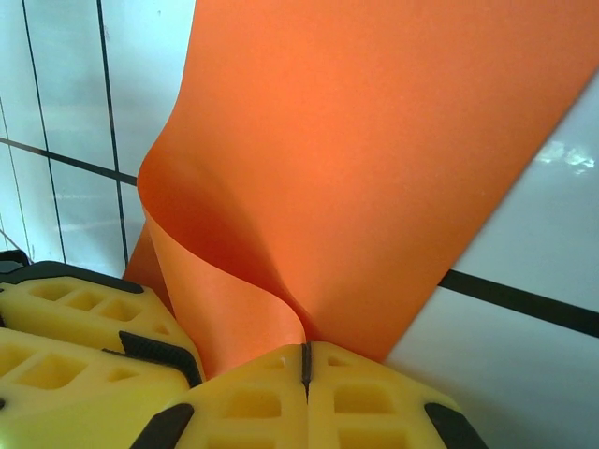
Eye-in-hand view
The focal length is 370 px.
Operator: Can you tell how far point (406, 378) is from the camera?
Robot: ~0.07 meters.
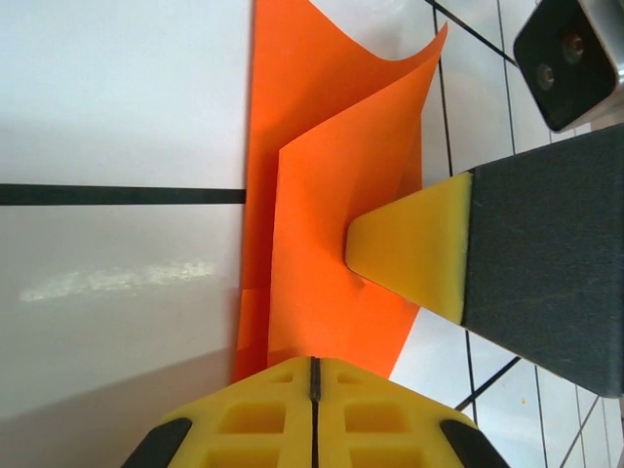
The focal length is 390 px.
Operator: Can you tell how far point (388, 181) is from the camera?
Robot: ~0.14 meters.
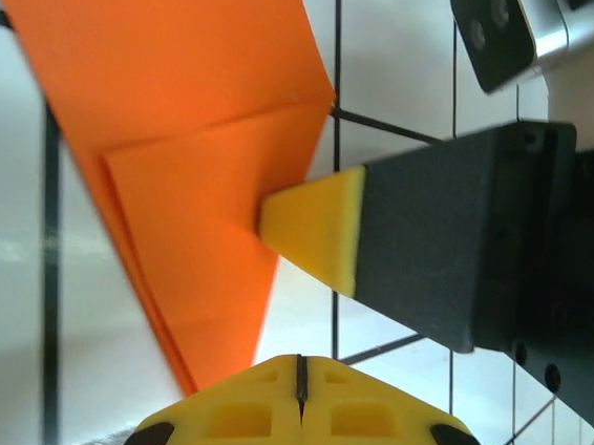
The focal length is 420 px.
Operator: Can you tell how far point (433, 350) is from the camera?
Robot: ~0.22 meters.
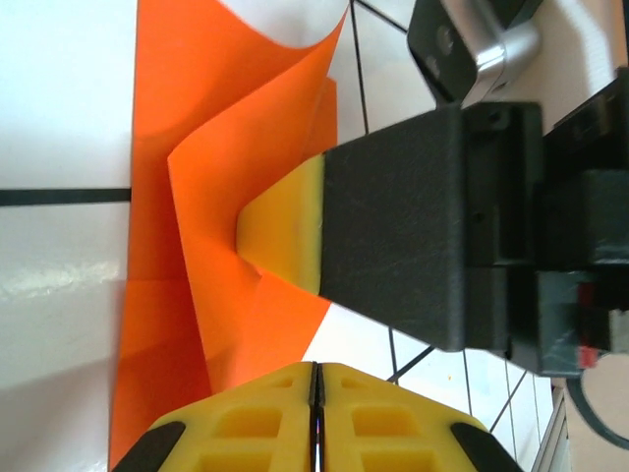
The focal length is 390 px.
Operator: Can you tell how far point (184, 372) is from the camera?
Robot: ~0.11 meters.
